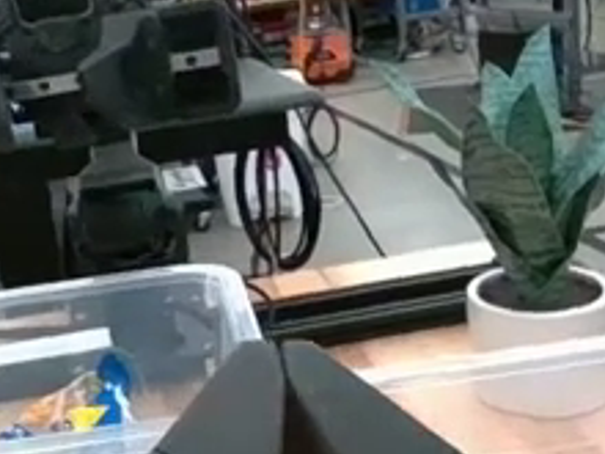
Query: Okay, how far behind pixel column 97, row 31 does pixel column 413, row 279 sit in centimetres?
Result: 30.6 cm
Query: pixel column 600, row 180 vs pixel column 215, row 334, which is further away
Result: Pixel column 600, row 180
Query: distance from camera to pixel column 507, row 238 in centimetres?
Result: 59.3 cm
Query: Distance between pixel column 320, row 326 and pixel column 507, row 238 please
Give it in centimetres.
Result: 20.0 cm
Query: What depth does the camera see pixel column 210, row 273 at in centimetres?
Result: 50.1 cm
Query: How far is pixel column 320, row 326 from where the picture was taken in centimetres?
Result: 73.7 cm
